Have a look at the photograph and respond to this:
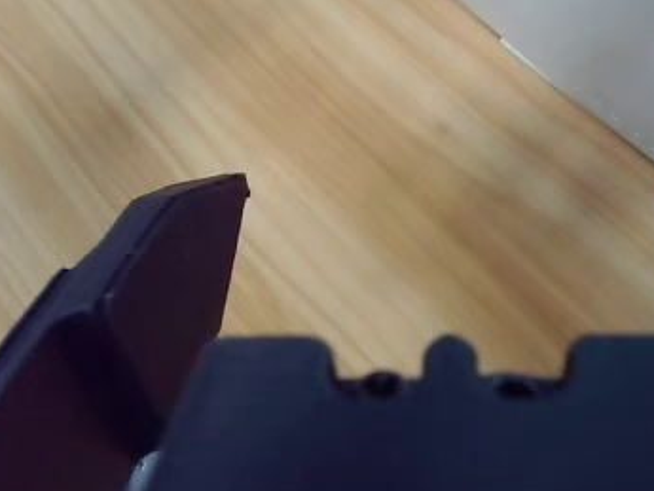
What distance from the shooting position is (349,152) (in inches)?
12.40

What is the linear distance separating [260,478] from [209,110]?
32.7cm

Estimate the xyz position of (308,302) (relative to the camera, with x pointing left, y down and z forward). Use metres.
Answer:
(0.009, 0.030, 0.314)

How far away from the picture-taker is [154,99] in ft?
1.22

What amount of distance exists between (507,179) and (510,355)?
0.291 feet

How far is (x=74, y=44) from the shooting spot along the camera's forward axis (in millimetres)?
403

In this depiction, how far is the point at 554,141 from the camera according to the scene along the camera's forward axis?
0.27m

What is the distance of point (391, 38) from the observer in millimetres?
313

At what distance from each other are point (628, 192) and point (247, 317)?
8.36 inches

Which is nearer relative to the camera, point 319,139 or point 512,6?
point 512,6

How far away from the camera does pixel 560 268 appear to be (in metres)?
0.26

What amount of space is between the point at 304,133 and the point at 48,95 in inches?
7.32

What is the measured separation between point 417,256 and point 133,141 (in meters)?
0.20

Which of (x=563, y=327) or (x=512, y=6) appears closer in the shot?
(x=512, y=6)

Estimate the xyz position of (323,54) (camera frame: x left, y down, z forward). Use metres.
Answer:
(0.003, -0.112, 0.329)

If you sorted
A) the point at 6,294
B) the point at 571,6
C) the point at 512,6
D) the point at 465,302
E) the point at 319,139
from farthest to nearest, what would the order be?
the point at 6,294 → the point at 319,139 → the point at 465,302 → the point at 512,6 → the point at 571,6

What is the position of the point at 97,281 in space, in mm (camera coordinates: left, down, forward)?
(30, 5, 85)

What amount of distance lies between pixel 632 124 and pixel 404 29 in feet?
0.46

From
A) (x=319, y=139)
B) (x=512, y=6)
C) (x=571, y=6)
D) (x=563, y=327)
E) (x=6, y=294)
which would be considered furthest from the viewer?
(x=6, y=294)

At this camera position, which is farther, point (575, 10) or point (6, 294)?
point (6, 294)

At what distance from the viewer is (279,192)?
329 millimetres

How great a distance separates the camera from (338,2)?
1.081 feet

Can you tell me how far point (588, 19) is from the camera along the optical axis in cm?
18.6
